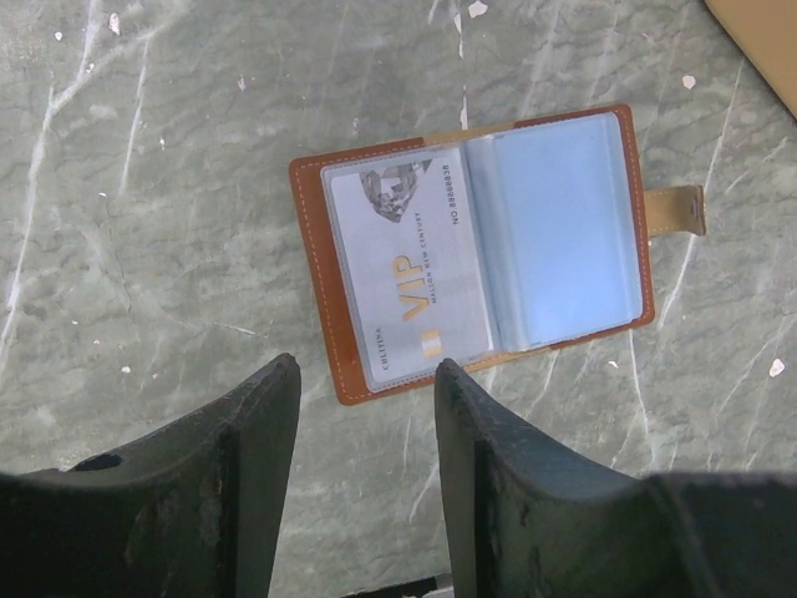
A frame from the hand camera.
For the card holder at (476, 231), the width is 9.9cm.
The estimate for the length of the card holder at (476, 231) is 16.8cm.
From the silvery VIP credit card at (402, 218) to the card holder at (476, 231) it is 3.3cm.
